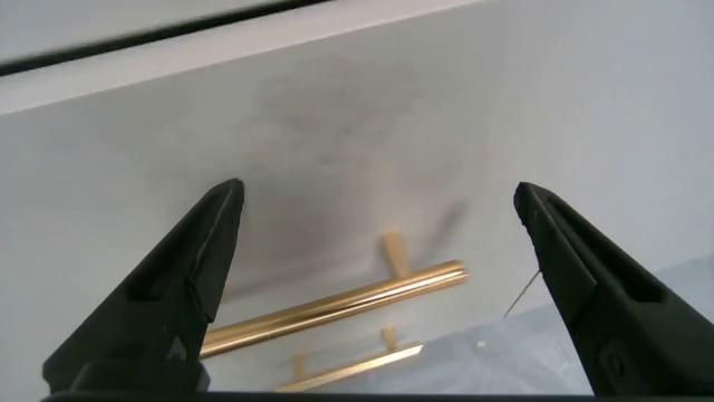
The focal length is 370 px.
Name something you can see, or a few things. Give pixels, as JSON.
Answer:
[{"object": "gold handle", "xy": [334, 304]}]

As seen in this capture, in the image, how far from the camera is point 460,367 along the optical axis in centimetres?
58.2

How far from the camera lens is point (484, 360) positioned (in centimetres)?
58.5

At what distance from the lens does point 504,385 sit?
56.3 centimetres

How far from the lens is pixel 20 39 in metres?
0.110

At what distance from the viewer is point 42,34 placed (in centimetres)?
11.1

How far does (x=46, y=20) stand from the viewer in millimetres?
110

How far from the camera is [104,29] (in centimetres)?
11.6

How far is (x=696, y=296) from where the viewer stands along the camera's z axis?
60.7 cm
